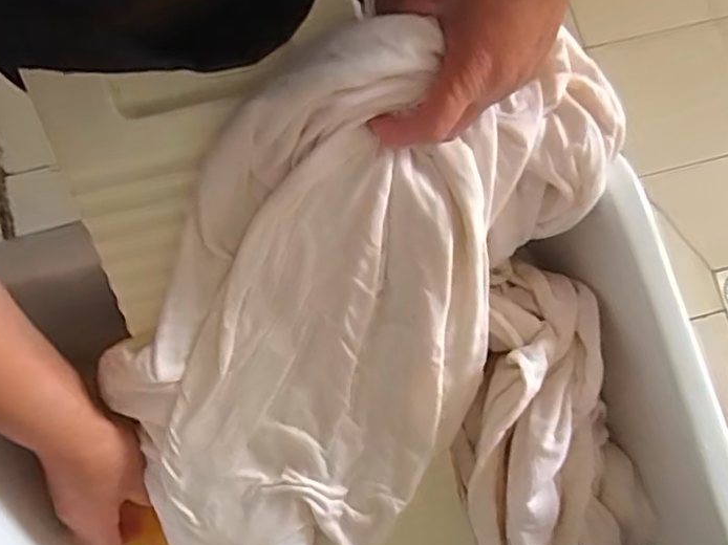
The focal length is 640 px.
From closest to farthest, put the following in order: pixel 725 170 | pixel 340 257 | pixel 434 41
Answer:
pixel 434 41 → pixel 340 257 → pixel 725 170

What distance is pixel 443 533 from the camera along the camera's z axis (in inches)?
22.95

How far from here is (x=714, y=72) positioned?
54.75 inches

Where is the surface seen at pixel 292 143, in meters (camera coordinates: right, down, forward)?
(-0.041, -0.074, 0.385)

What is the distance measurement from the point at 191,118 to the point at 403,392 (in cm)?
21.7

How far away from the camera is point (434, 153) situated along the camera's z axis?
40.7cm

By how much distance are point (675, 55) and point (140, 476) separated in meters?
1.467

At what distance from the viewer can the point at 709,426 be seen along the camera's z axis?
40.5 centimetres

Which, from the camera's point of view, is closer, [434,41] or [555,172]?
[434,41]

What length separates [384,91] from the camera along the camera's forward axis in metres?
0.370

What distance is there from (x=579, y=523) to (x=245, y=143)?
35.3cm

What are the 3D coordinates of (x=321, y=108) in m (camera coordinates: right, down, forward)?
(-0.022, -0.089, 0.366)

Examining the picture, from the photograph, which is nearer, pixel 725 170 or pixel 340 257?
pixel 340 257

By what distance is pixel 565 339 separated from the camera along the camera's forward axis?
18.32 inches

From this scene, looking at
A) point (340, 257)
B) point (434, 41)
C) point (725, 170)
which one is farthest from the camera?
point (725, 170)

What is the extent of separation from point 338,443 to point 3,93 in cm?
45.7

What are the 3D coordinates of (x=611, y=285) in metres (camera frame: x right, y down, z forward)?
(0.183, 0.010, 0.466)

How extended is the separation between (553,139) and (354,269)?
6.24 inches

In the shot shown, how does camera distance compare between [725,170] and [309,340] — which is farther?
[725,170]

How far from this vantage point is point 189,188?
401 millimetres

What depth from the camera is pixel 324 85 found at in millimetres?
362

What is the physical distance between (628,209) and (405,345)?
0.604 ft

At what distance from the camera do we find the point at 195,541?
0.446m
